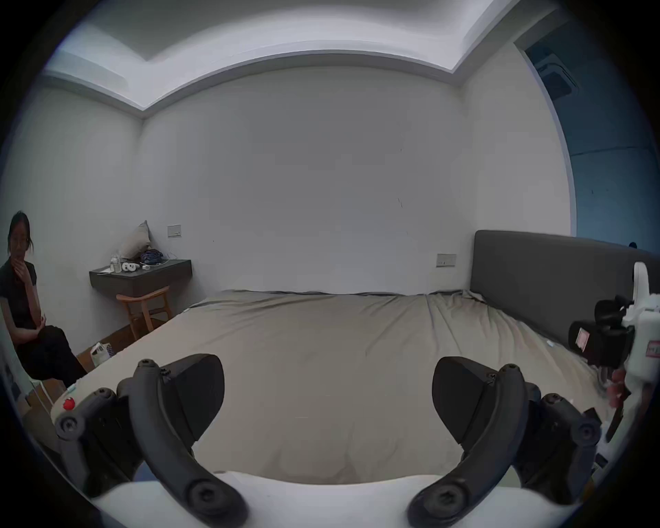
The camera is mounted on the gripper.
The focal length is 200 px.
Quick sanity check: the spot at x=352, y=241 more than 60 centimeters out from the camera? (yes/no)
Yes.
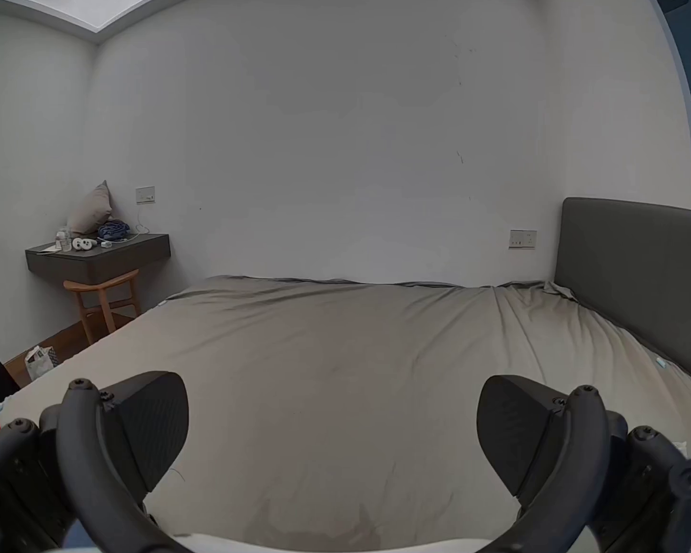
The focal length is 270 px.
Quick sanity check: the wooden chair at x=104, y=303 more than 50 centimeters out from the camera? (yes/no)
Yes.
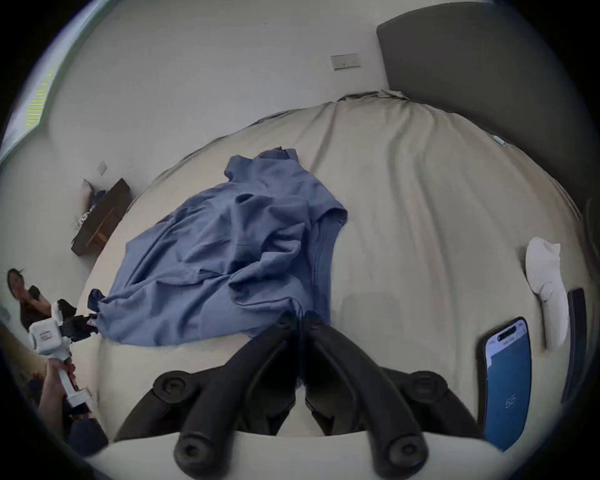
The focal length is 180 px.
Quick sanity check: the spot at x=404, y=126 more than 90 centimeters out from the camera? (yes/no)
No.
